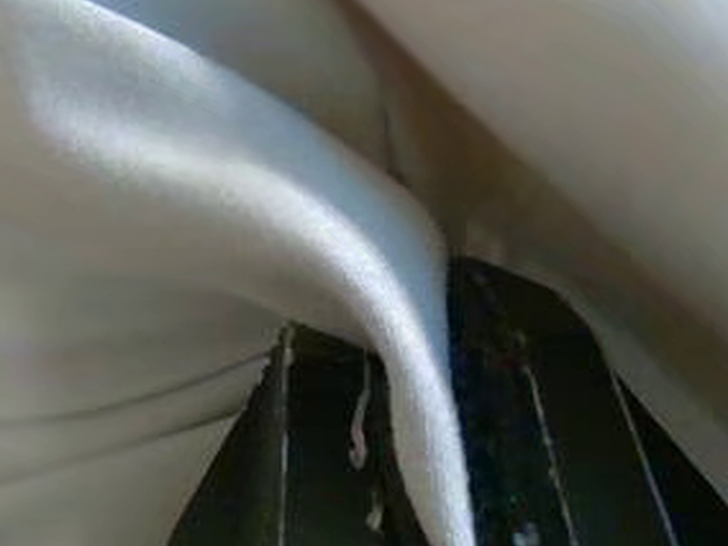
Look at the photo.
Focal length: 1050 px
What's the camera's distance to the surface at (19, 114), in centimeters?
~7.9 centimeters
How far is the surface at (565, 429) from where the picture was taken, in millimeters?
~70 millimeters
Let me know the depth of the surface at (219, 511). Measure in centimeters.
~6.8 centimeters
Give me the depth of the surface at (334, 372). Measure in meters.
~0.075 meters
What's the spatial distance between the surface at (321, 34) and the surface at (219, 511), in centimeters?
~4.2 centimeters
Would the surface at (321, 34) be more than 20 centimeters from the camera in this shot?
nope
